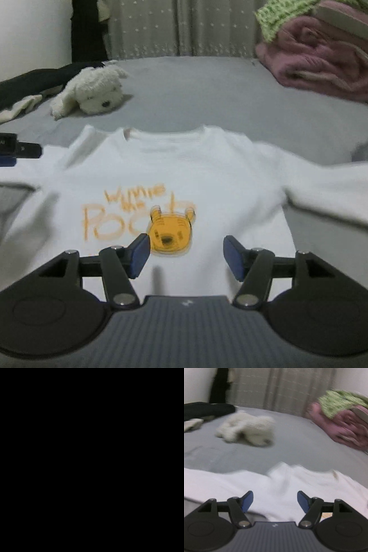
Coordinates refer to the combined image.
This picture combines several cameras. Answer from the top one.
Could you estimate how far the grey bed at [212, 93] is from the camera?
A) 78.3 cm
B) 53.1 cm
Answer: B)
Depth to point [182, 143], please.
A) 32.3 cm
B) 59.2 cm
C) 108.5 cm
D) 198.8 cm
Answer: A)
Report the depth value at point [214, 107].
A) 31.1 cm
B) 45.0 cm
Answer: B)
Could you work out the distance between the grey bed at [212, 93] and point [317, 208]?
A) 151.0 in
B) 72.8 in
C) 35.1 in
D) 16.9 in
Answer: D)
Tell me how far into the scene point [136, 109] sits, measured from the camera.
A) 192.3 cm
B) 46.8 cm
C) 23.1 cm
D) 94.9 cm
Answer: B)
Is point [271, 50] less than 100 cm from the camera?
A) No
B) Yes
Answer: B)
